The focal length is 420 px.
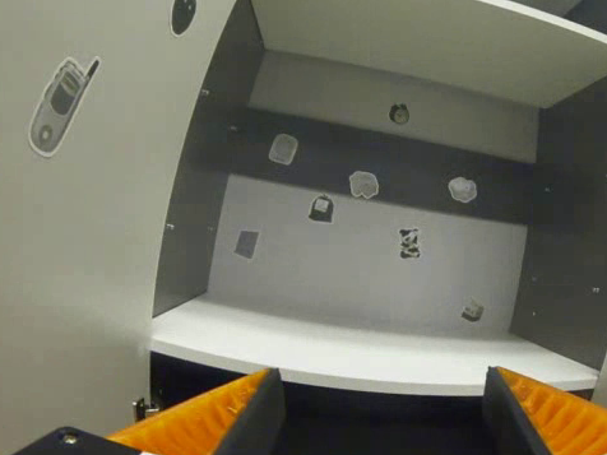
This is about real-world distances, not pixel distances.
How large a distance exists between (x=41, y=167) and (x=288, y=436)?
513mm

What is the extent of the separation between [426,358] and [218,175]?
1.217 ft

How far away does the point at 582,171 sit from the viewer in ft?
1.465

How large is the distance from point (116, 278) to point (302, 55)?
484mm

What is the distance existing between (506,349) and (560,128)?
387mm

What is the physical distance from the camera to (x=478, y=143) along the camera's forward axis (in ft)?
1.913

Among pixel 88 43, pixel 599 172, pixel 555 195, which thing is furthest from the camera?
pixel 555 195

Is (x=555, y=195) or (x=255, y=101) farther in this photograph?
(x=255, y=101)

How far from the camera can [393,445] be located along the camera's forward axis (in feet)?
1.674

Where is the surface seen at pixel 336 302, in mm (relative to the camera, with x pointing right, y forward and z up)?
(47, 617, -132)

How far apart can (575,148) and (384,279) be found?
14.21 inches

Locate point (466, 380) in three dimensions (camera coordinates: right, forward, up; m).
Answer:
(0.145, 0.344, -0.172)

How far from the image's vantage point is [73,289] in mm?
213

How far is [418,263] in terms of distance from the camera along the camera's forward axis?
603 millimetres

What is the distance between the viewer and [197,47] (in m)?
0.301

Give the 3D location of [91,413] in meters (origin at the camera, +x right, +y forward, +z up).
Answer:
(-0.158, 0.233, -0.152)

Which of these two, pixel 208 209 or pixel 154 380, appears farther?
pixel 208 209

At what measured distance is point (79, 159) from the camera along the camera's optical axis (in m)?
0.196

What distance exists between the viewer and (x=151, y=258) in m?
0.322

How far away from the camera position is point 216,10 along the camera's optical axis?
306 millimetres

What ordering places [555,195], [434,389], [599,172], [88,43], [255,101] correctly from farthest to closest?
1. [255,101]
2. [555,195]
3. [599,172]
4. [434,389]
5. [88,43]

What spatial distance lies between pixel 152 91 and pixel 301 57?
39.9cm

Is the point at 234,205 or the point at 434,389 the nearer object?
the point at 434,389
